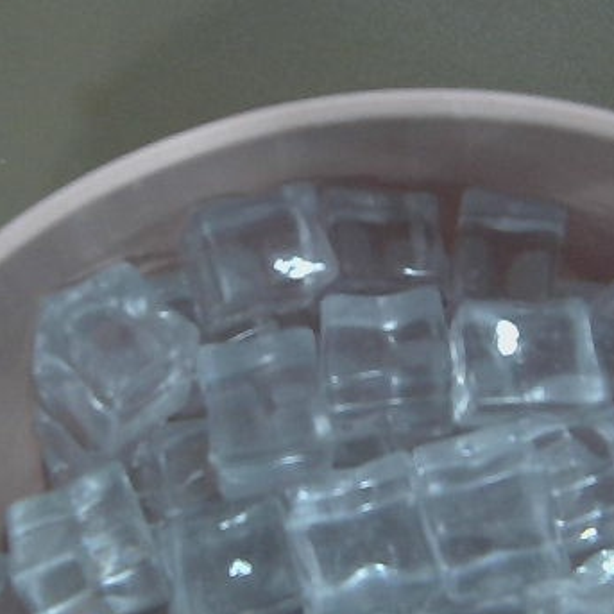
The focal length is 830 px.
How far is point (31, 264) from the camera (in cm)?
12.6
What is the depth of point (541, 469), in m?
0.156
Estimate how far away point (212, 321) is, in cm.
15.6
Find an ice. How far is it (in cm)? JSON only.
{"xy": [115, 353], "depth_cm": 15.4}
